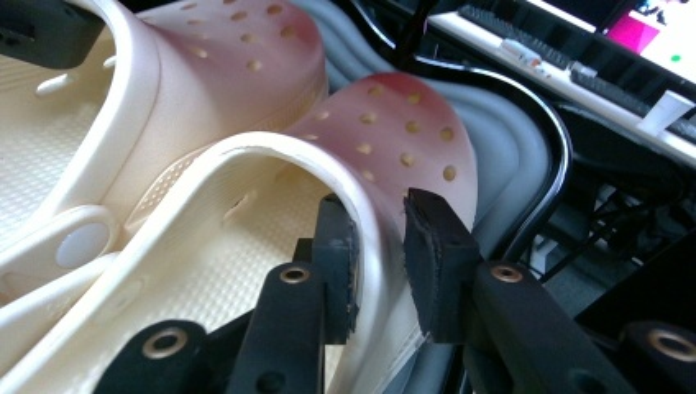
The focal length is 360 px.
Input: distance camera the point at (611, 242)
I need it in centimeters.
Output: That's 155.4 centimeters.
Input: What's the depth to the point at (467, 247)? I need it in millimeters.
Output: Approximately 72 millimeters.
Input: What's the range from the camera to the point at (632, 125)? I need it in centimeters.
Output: 99.0 centimeters.
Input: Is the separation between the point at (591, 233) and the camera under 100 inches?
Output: Yes
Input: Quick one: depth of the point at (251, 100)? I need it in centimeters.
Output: That's 16.3 centimeters.
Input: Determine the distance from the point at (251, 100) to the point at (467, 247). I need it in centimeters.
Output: Looks like 12.6 centimeters.
